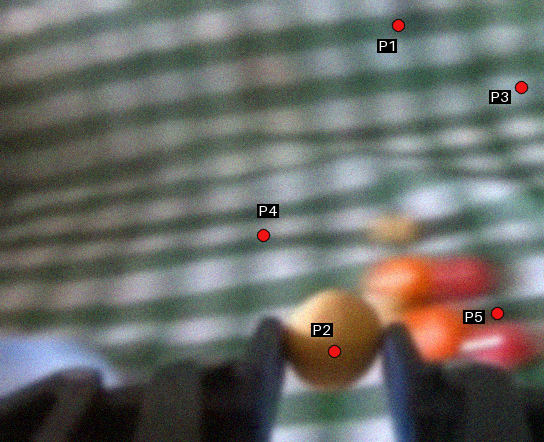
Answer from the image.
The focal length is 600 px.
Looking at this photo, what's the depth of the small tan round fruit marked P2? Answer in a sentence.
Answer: Measured from the camera, the small tan round fruit marked P2 is 5.0 inches away.
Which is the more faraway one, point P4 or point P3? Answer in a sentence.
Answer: Between point P4 and point P3, the greater distance from the camera belongs to point P3.
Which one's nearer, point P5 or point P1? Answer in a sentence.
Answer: In the comparison between point P5 and point P1, the closer to the camera is point P5.
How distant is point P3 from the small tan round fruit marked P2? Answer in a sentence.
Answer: From the small tan round fruit marked P2 to point P3 it is 21.6 inches.
